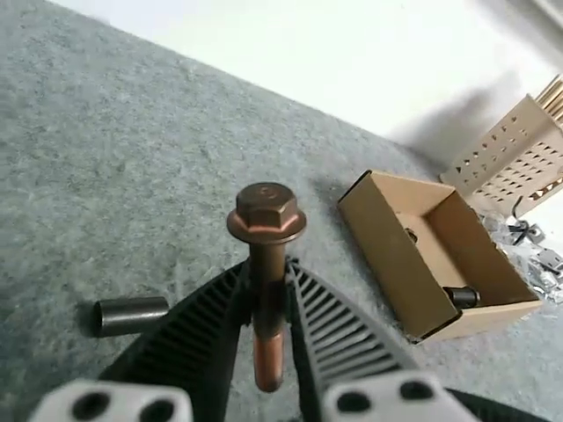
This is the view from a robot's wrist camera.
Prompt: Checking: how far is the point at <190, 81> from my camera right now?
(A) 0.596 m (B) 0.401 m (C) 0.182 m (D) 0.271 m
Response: (B)

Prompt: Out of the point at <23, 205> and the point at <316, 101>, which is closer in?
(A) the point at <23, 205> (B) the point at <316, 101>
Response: (A)

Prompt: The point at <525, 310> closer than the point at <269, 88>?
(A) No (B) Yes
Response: (B)

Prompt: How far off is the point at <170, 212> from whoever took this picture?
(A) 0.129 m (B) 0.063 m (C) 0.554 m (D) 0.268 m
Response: (D)

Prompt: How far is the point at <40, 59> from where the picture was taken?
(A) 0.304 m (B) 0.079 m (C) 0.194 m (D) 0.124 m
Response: (A)

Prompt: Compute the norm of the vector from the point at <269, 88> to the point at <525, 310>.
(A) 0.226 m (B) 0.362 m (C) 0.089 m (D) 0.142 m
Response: (B)

